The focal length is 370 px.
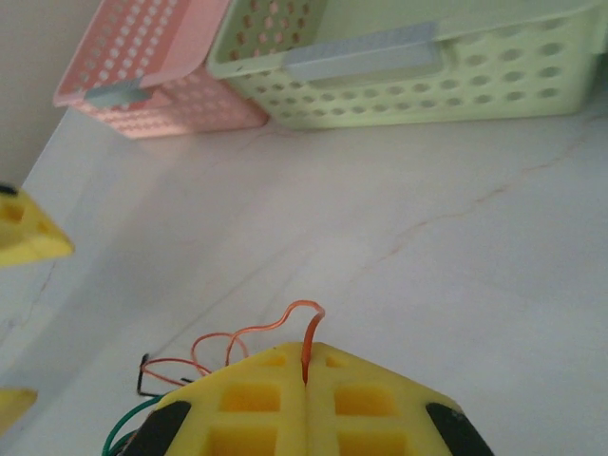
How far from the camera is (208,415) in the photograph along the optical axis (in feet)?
0.199

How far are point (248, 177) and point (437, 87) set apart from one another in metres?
0.160

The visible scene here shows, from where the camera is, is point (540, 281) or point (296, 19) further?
point (296, 19)

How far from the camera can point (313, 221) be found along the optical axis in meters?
0.253

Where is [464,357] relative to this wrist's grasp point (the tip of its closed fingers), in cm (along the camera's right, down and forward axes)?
(7.7, 2.9, 8.5)

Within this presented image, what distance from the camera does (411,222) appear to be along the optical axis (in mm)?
217

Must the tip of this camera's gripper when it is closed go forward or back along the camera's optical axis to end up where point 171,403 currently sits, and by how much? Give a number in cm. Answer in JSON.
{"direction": "back", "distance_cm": 3.0}

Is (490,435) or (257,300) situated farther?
(257,300)

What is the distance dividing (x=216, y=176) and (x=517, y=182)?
0.227 metres

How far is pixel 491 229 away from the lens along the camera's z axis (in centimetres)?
19.4

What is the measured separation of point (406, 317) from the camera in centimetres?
19.9

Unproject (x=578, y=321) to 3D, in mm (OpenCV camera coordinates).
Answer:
(121, 41, 162)

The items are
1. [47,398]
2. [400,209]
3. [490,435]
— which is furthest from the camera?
[47,398]

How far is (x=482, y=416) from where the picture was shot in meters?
0.166

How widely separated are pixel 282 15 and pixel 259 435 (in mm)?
297

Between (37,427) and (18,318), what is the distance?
0.137 meters

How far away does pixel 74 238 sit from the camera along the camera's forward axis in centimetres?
40.5

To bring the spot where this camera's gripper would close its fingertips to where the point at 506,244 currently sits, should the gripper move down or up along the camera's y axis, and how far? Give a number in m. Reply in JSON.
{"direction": "up", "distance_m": 0.025}

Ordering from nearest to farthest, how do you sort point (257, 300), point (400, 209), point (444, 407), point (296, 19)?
point (444, 407), point (400, 209), point (257, 300), point (296, 19)

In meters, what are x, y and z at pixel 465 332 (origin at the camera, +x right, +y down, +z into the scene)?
(0.080, 0.052, 0.182)

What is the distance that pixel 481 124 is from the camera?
218mm

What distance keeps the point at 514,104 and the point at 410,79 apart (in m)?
0.057

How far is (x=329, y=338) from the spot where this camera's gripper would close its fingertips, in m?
0.127

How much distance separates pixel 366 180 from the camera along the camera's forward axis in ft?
0.798

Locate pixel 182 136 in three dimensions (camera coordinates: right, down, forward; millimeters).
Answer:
(-118, -91, 370)

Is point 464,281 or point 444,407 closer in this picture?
point 444,407

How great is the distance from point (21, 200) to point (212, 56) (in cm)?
13.7
